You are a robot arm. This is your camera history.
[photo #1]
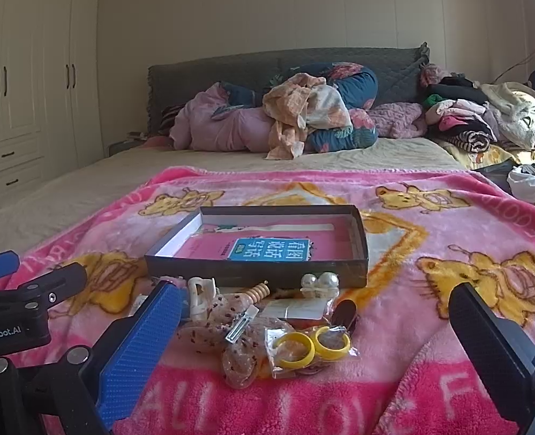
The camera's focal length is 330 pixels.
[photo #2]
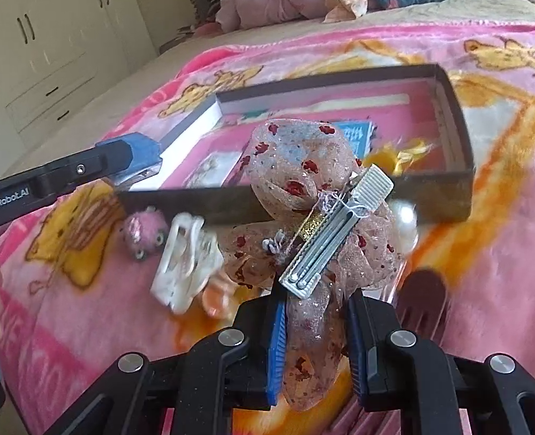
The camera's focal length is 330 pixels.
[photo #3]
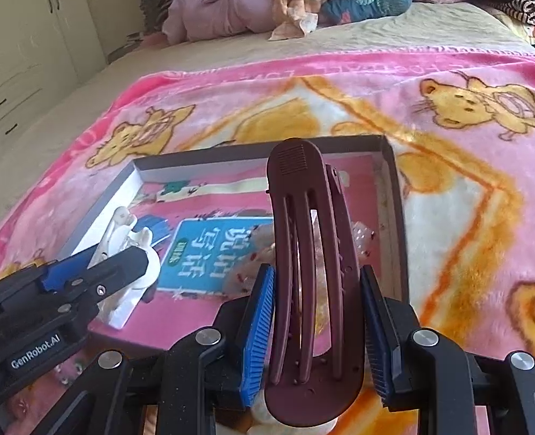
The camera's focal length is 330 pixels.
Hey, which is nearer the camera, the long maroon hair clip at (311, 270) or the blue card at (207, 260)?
the long maroon hair clip
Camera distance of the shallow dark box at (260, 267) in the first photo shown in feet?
roughly 1.3 ft
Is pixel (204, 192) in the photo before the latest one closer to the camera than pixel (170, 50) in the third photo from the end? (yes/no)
yes
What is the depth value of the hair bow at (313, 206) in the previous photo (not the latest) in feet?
roughly 0.4 ft
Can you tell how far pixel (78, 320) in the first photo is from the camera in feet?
roughly 1.2 ft
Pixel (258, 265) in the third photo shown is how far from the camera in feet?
roughly 0.7 ft
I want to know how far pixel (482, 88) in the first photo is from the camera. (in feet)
roughly 5.5 ft
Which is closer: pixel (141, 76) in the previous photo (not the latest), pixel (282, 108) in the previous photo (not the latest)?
pixel (282, 108) in the previous photo (not the latest)
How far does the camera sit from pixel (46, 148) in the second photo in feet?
roughly 2.9 ft
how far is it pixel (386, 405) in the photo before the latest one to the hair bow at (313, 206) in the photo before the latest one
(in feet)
roughly 0.2 ft
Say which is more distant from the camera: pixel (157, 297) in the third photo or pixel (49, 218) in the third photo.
pixel (49, 218) in the third photo
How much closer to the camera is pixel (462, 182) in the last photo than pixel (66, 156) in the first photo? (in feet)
7.3 ft
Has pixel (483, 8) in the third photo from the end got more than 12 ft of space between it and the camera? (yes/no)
no
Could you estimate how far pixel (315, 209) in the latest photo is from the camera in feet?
roughly 0.4 ft
